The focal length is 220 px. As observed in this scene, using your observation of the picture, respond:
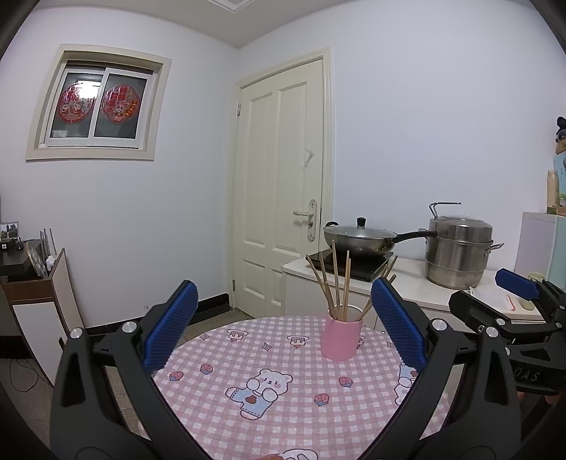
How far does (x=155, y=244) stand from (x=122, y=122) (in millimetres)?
941

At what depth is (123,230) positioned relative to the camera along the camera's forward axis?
47.26 inches

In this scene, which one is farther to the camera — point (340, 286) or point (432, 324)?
point (340, 286)

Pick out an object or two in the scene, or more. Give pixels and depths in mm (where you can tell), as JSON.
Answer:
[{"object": "chopsticks", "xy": [336, 283]}, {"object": "pink cup", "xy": [341, 339], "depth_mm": 385}]

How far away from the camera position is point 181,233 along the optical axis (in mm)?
1562

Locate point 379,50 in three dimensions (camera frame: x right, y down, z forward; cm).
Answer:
(56.8, -101.0, 93.2)

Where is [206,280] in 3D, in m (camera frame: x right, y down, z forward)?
(-0.682, 0.537, 1.766)

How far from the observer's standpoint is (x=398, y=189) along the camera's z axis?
0.99 meters

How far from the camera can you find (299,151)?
136.0 centimetres

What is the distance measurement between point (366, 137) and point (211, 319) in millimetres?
1767

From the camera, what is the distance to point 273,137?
1.49 meters

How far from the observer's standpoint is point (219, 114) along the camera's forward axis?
5.552 ft

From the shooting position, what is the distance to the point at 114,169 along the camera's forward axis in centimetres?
111.2

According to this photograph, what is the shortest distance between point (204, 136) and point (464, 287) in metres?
1.91

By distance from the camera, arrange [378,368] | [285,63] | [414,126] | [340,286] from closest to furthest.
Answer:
[378,368] → [340,286] → [414,126] → [285,63]

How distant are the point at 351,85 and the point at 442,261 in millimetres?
1064

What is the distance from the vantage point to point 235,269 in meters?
1.84

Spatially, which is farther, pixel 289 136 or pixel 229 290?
pixel 229 290
